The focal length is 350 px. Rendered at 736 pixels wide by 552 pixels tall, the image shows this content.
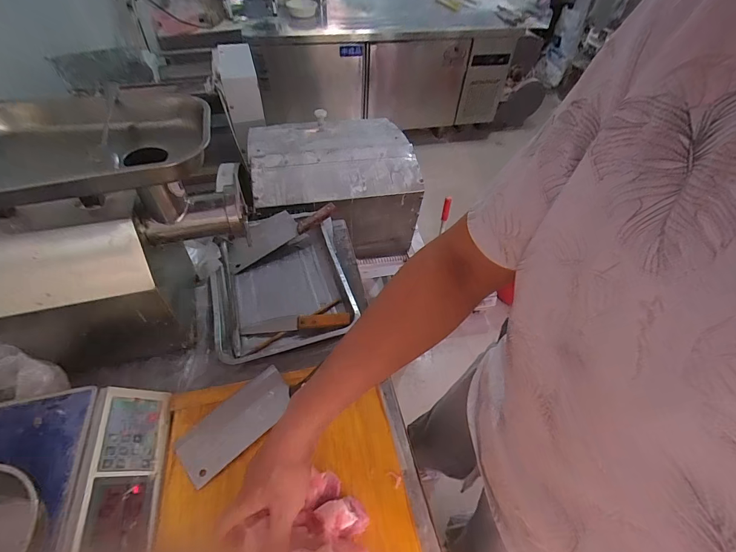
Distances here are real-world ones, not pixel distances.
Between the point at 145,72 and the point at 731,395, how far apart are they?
1.634 metres

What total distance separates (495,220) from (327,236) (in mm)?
680

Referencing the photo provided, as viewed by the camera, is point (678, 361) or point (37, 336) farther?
point (37, 336)

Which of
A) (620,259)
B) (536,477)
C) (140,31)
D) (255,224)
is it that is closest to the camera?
(620,259)

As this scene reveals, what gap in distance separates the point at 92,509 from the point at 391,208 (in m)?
1.006

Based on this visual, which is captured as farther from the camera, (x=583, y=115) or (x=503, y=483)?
(x=503, y=483)

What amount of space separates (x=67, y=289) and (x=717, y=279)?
0.717 m

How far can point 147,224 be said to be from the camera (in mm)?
562

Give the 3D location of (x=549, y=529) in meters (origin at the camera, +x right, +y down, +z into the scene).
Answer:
(0.177, 0.247, 0.345)

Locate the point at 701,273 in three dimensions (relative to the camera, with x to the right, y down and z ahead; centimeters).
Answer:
(16.0, -0.1, 17.0)

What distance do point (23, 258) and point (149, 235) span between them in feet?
0.519

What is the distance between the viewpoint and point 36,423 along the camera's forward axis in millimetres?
516

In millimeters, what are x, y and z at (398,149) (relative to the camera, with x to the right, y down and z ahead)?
(103, -429, 1199)

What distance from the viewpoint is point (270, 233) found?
93.7cm

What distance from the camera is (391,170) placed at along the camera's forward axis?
3.767 feet

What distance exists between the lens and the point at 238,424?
0.583m

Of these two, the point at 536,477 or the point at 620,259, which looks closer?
the point at 620,259

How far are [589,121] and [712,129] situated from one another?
2.66 inches

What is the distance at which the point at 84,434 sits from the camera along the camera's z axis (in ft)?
1.686

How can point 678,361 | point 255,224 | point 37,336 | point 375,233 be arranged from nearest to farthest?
point 678,361
point 37,336
point 255,224
point 375,233

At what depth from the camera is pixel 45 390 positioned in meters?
0.560

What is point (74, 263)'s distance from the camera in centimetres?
52.5

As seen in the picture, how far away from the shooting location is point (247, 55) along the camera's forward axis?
159.8cm
